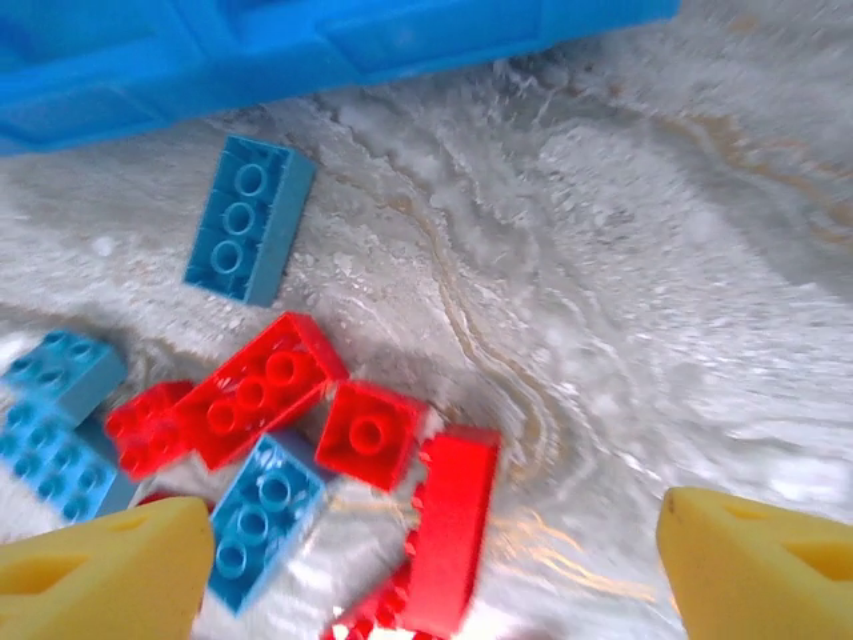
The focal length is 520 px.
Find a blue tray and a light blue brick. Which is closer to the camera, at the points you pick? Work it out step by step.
Blue tray: at (93, 70), depth ≈ 18.5 cm
Light blue brick: at (69, 374), depth ≈ 21.7 cm
Comparison: 18.5 < 21.7
Answer: blue tray
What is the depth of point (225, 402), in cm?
20.3
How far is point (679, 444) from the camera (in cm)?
18.3
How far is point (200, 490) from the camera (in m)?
0.228
